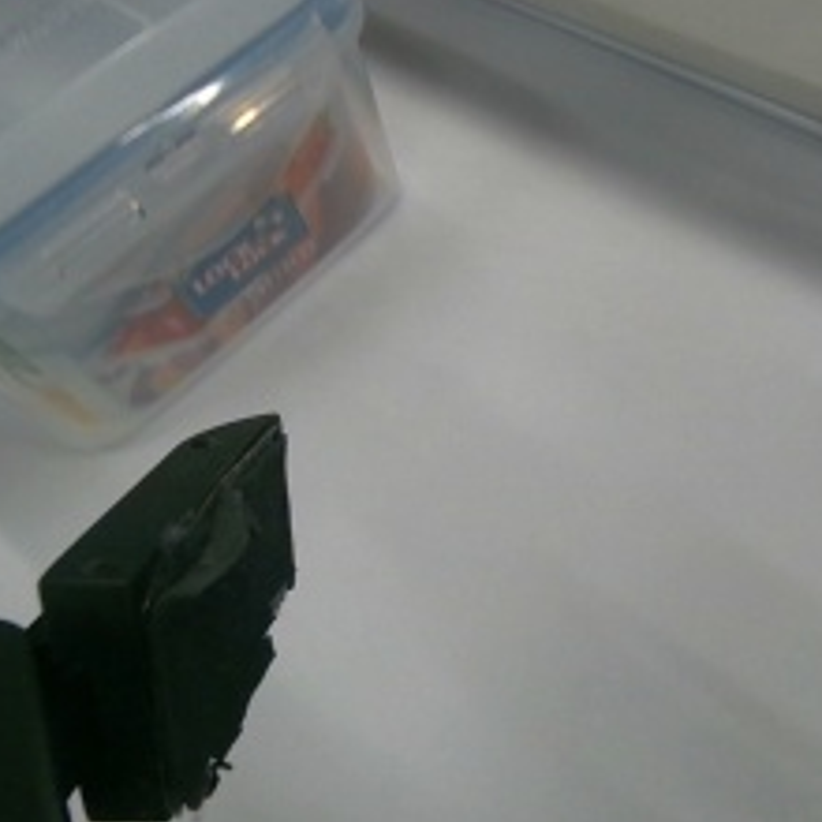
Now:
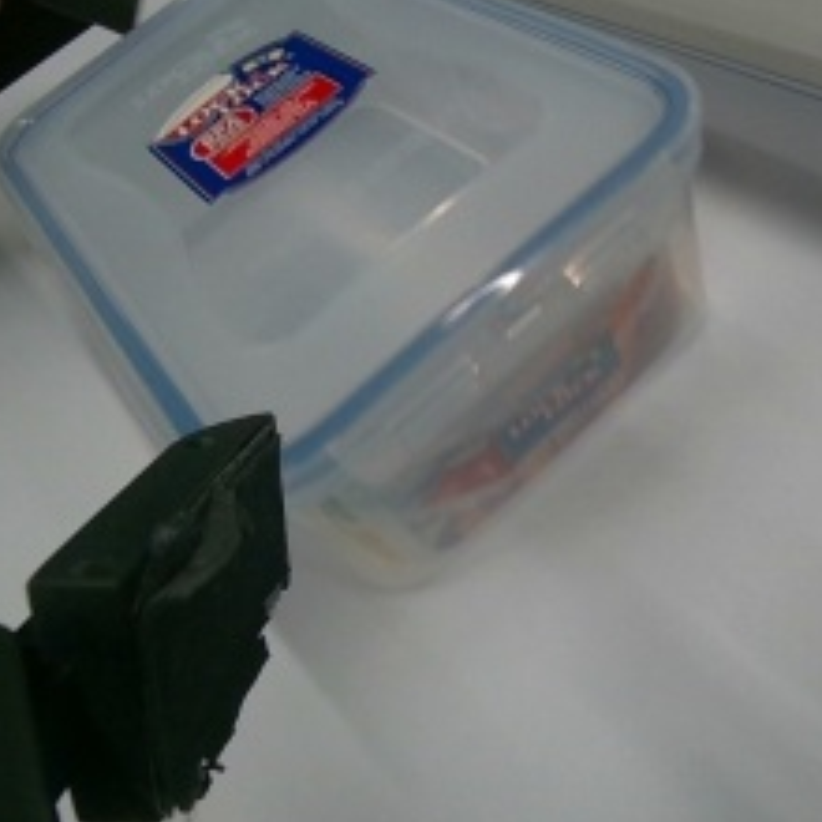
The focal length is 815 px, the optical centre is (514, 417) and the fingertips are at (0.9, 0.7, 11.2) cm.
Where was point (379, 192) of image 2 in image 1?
[44, 46]
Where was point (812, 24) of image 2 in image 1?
out of view
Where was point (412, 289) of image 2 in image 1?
[71, 132]
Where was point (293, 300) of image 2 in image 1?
out of view
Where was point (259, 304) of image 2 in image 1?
out of view
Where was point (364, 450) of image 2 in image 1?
[17, 277]
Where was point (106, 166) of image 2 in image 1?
out of view
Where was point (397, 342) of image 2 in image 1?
[52, 179]
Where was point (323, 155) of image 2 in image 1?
out of view
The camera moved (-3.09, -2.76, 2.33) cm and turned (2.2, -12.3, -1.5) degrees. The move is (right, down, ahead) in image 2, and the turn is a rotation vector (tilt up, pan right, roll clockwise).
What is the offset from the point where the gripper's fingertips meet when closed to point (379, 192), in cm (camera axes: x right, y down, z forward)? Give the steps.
Match in image 1: (44, 46)
Lens distortion: small
Corrected for the turn = (44, 46) rotated by (-2.2, 12.3, 1.5) degrees = (268, 105)
Disparity in x = 268 − 379 = -111 px
Pixels from centre = 268 − 514 = -246 px
Depth = (focal length × move right − pixels from centre × move ahead) ÷ disparity = (815 × (-3.09) − (-246) × 2.33) ÷ (-111) = (-2518.35 − (-573.18)) ÷ (-111) = -1945.17 ÷ (-111) = 17.5 cm
Right of the camera = (x − centre x) × depth ÷ focal length = (379 − 514) × 17.5 ÷ 815 = -2.9 cm
Down from the camera = (y − centre y) × depth ÷ focal length = (192 − 417) × 17.5 ÷ 815 = -4.8 cm
From the fingertips = (right, down, depth) − fingertips = (-2.9, -4.8, 17.5) − (0.9, 0.7, 11.2) = (-3.8, -5.5, 6.3) cm
If I closed now, would that point be between the fingertips? no
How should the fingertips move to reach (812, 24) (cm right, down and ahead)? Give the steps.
Match in image 1: out of view, so can't triangulate
Depth by eye ≈ 25.1 cm
Right of the camera ≈ 9.3 cm
Down from the camera ≈ -12.2 cm
From the fingertips = (right, down, depth) − fingertips = (9.3, -12.2, 25.1) − (0.9, 0.7, 11.2) = (8.4, -12.9, 13.9) cm
If I closed now, would that point be between the fingertips? no
